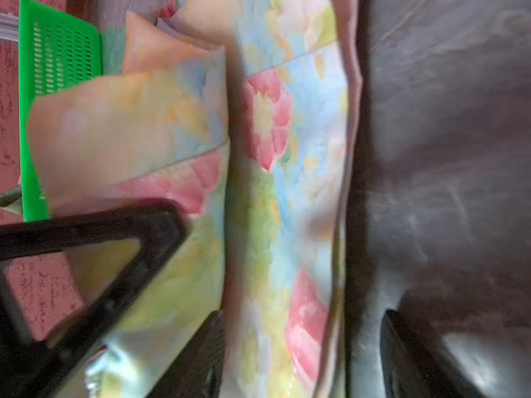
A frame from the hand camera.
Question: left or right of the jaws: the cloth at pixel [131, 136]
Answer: Left, no doubt.

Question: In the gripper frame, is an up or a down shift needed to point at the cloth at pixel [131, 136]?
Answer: It's up.

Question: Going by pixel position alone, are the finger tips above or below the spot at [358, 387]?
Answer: In the photo, the finger tips are above the spot at [358, 387].

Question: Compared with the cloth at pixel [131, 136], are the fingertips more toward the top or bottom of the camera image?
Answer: The fingertips are nearer the bottom of the camera image than the cloth at pixel [131, 136].

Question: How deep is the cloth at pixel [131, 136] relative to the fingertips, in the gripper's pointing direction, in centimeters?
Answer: I'd say 4.3 centimeters.

